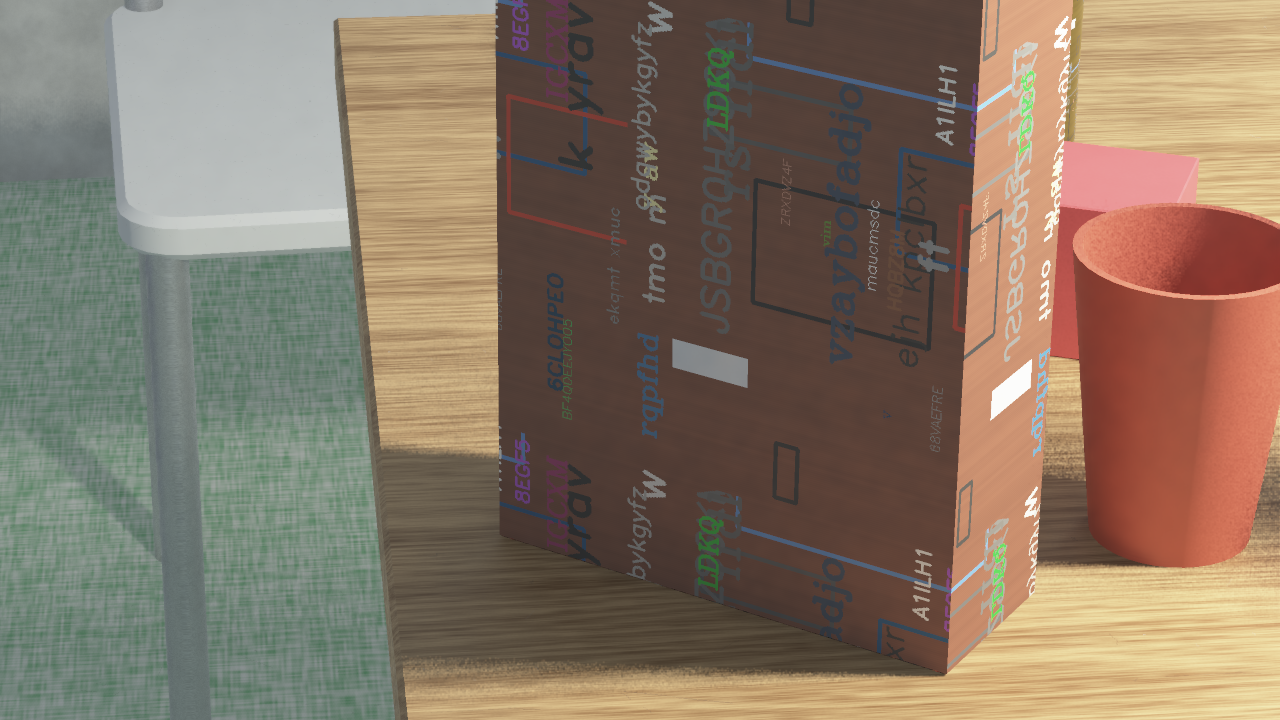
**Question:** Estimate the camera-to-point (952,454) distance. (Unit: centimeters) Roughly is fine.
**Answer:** 104 cm

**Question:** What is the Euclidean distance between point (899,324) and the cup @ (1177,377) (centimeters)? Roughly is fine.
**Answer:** 11 cm

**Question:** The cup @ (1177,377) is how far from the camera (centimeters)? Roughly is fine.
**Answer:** 109 cm

